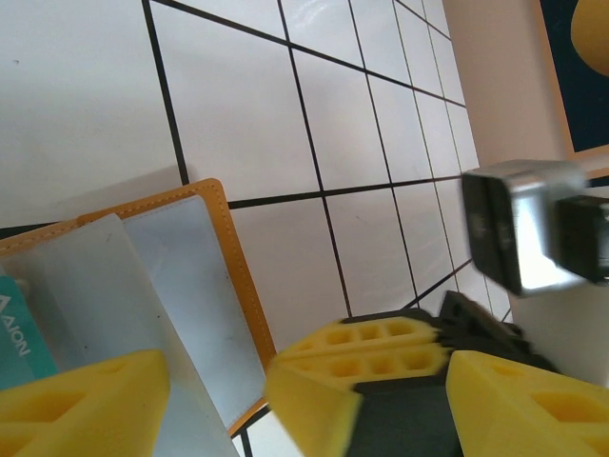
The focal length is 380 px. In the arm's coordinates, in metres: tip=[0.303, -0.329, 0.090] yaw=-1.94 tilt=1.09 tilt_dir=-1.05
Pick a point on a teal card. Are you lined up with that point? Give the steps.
Teal card: pixel (13, 328)
Where the gripper would land, going straight down: (148, 360)
Gap right in the picture ≈ -0.049 m
Gap up in the picture ≈ 0.009 m
Picture right, in the arm's axes = (cos(yaw), sin(yaw)) = (cos(-1.94), sin(-1.94)) = (-0.361, -0.933)
Picture up, in the arm's axes = (-sin(yaw), cos(yaw)) = (0.933, -0.361)
Move = gap right × picture right + gap up × picture up = -0.049 × (-0.361, -0.933) + 0.009 × (0.933, -0.361) = (0.026, 0.042) m
Target = tip + move = (0.303, -0.329) + (0.026, 0.042) = (0.329, -0.287) m
Length of the move = √(0.026² + 0.042²) = 0.049 m
Lined up (within 0.02 m)? 0.049 ≥ 0.02, so no
